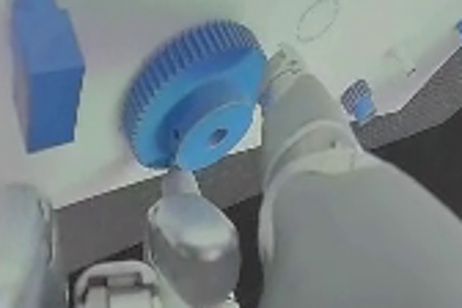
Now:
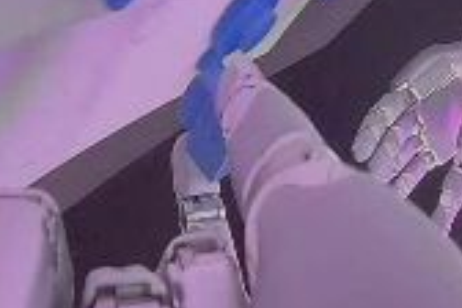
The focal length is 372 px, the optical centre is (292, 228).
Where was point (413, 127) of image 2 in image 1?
out of view
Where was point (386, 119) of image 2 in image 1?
out of view
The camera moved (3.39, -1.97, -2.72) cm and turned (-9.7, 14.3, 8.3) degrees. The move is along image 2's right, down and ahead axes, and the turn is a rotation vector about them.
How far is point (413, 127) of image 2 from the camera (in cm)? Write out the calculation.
Same point in image 1: out of view, so can't triangulate
Estimated depth ≈ 31.5 cm
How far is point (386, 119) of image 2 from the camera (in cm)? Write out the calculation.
Same point in image 1: out of view, so can't triangulate
Estimated depth ≈ 30.4 cm
